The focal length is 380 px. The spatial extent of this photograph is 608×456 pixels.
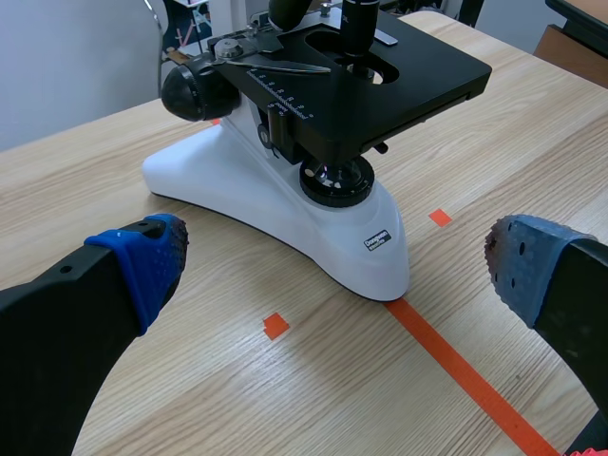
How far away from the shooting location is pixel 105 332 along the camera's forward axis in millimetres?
81

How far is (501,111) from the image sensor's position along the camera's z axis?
1.754ft

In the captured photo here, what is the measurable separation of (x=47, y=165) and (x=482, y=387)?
0.519 m

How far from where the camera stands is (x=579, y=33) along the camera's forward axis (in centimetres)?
82.7

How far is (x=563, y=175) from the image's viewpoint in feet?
1.487

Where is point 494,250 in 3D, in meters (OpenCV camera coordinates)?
(0.056, 0.005, 0.112)

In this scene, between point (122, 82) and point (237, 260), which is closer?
point (237, 260)

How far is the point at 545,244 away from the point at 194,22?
4.492ft

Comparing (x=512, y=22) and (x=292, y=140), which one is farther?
(x=512, y=22)

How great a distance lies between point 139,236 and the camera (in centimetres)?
9.1

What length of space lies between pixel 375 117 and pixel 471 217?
0.254 m

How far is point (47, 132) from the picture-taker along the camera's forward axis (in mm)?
1270

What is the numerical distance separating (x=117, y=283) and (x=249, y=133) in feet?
0.928

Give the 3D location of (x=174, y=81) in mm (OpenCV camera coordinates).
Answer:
(-109, -127, 306)

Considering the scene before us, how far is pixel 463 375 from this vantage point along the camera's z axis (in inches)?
11.89

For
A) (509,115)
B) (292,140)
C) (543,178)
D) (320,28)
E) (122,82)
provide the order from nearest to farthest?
(292,140), (320,28), (543,178), (509,115), (122,82)

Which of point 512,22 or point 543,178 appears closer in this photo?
point 543,178

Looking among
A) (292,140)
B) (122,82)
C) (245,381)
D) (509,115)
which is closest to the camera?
(292,140)

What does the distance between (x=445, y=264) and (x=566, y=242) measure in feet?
0.979

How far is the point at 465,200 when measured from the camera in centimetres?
42.3

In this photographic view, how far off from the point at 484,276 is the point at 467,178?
5.52 inches

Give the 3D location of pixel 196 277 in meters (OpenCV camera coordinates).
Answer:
(-0.105, 0.041, 0.353)

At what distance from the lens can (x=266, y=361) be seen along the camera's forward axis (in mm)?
306
